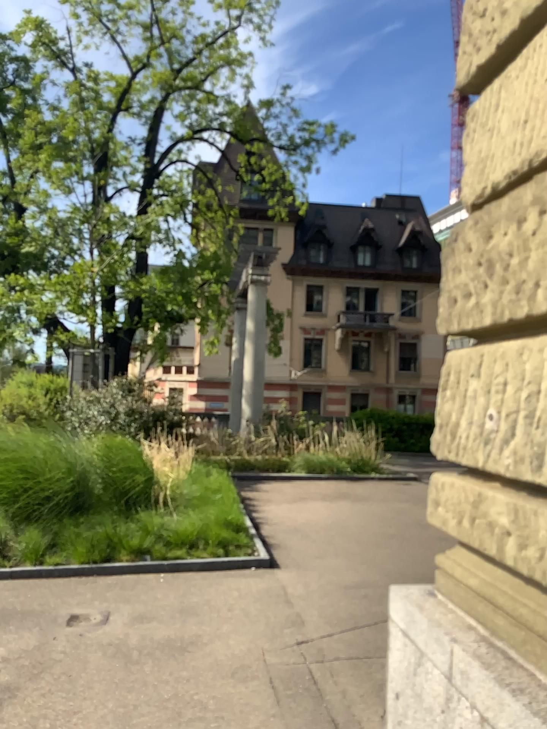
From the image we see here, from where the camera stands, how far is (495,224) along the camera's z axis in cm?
204

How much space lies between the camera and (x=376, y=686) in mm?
3096

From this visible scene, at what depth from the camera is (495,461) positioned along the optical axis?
6.56 ft

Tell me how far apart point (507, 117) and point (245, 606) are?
3.54m

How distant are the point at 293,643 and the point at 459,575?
1.80m

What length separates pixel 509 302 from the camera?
201 cm

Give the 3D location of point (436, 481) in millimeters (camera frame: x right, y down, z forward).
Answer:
(625, 477, 2311)

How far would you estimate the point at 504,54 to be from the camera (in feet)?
7.00

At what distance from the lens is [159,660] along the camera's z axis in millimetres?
3449

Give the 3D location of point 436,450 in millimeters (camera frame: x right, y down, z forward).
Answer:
(647, 369, 2389)

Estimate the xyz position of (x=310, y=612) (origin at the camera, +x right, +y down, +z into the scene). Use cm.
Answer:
(26, 174, 411)

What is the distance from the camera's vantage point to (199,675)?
3.29 metres

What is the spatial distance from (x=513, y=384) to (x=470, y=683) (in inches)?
36.7

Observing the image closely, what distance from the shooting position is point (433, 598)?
2.33m

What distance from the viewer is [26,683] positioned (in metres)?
3.16
